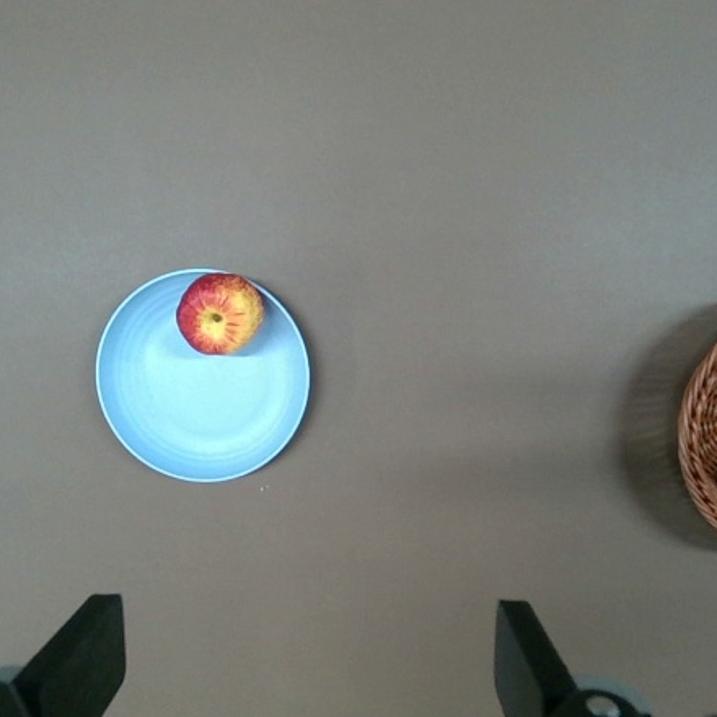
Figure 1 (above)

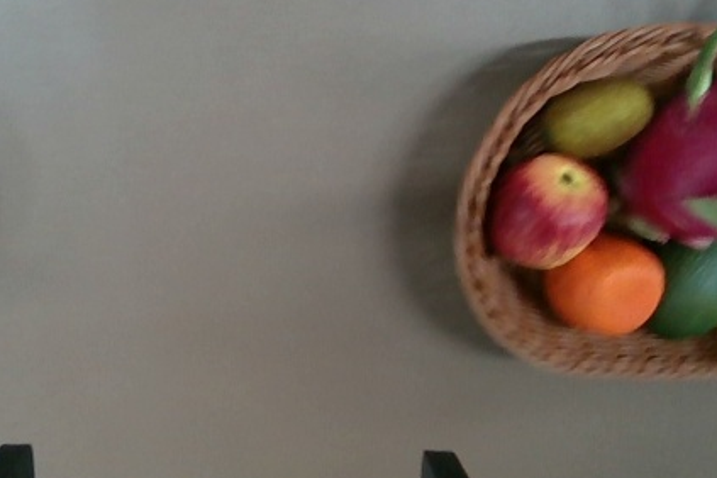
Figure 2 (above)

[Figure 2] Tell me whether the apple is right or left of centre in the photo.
right

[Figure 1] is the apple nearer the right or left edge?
left

